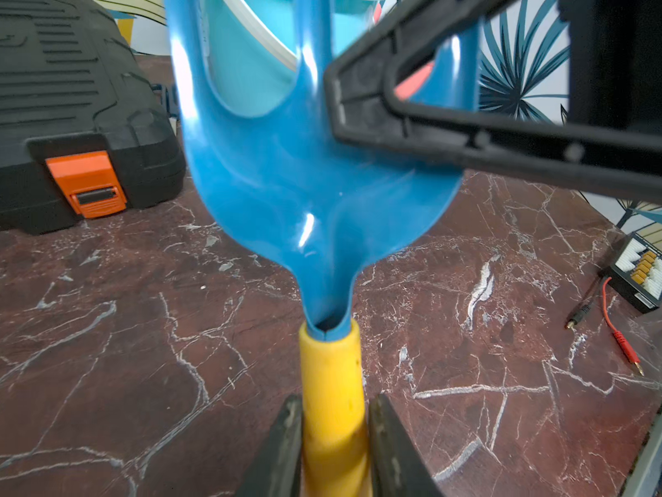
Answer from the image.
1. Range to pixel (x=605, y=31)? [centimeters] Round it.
It's roughly 6 centimeters from the lens.
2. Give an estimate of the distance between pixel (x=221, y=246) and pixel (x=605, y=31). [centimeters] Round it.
Around 27 centimeters, point to point.
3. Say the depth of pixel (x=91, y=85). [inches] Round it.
I'd say 9 inches.
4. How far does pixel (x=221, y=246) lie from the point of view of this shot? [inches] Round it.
It's roughly 11 inches from the lens.
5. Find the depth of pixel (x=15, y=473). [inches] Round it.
Depth: 6 inches.
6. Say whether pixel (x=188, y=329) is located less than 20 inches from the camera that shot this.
Yes.
